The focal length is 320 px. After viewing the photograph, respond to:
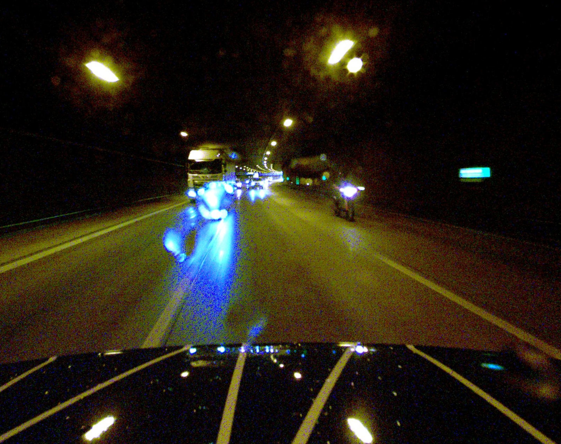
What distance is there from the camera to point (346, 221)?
40.1ft

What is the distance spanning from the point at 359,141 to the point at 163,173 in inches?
768

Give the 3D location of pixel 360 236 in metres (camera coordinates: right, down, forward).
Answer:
(2.16, 0.38, 9.23)

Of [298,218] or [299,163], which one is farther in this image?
[299,163]

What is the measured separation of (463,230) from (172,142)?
21689 millimetres

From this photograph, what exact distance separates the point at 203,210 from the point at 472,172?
40.8ft

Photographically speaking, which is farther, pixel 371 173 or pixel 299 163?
pixel 299 163

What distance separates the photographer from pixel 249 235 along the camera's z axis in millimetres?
9663

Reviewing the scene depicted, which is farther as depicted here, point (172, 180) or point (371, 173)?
point (172, 180)

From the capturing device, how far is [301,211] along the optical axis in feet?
51.3

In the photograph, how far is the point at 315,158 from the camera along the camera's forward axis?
3524 cm

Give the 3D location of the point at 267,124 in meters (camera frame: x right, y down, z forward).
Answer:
(-0.85, -6.13, 19.65)

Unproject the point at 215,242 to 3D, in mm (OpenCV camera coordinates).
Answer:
(-1773, 538, 8656)

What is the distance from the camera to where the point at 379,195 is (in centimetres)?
1926

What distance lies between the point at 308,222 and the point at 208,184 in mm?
11872

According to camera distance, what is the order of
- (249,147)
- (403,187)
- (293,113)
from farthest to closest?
(249,147) → (293,113) → (403,187)

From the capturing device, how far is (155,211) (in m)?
17.4

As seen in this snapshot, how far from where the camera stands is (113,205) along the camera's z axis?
19245 mm

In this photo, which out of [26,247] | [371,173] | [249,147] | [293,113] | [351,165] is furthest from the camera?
[249,147]

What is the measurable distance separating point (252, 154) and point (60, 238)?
35853mm

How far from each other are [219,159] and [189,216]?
323 inches

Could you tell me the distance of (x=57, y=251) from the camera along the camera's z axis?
25.4 feet

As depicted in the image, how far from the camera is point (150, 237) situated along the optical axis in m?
9.44
